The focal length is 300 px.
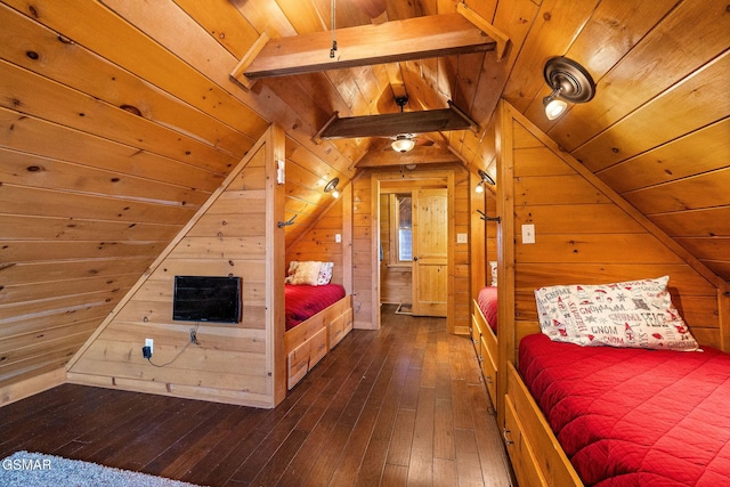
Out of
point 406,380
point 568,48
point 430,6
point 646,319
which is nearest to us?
point 568,48

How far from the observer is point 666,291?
149 centimetres

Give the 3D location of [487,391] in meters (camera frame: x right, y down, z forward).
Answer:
(0.97, 1.17, 2.38)

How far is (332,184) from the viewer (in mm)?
3473

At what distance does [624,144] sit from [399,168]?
2.91 meters

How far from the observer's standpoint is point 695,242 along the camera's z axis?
1430 mm

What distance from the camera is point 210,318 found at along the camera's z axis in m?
2.21

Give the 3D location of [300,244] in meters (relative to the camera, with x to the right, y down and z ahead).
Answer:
(-0.89, 0.02, 4.16)

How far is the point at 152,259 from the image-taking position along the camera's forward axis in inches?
91.4

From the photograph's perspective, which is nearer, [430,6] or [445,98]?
[430,6]

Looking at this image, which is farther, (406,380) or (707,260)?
(406,380)

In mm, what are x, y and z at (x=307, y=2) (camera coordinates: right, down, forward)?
(-309, -1290, 1620)

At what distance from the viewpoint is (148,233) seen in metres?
2.10

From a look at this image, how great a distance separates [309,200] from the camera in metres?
3.46

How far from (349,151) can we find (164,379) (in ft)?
8.87

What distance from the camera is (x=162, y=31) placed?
1.23 m

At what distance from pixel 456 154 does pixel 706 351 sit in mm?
2725

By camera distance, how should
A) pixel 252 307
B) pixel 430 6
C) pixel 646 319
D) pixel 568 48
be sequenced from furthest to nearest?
pixel 252 307 → pixel 430 6 → pixel 646 319 → pixel 568 48

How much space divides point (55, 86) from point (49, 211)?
0.72m

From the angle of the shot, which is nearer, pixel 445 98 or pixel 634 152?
pixel 634 152

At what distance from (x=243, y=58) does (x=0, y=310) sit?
207cm

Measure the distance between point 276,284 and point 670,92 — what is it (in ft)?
7.04

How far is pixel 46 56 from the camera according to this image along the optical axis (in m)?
1.06
